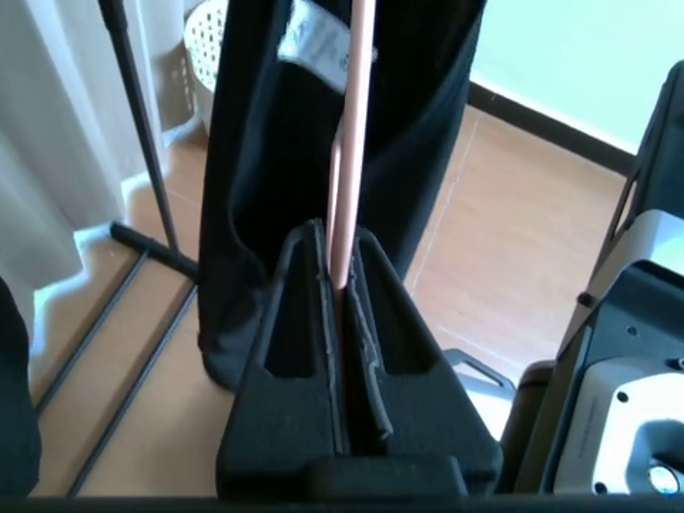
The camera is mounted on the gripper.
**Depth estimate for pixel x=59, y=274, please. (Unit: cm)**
approx. 108.7 centimetres

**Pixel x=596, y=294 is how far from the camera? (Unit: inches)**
approx. 15.0 inches

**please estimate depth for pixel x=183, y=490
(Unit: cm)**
approx. 98.3 centimetres

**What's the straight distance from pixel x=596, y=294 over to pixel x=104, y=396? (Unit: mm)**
approx. 1041 millimetres

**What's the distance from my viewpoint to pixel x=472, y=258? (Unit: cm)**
approx. 140.0 centimetres

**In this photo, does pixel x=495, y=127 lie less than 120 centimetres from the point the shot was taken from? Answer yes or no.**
no

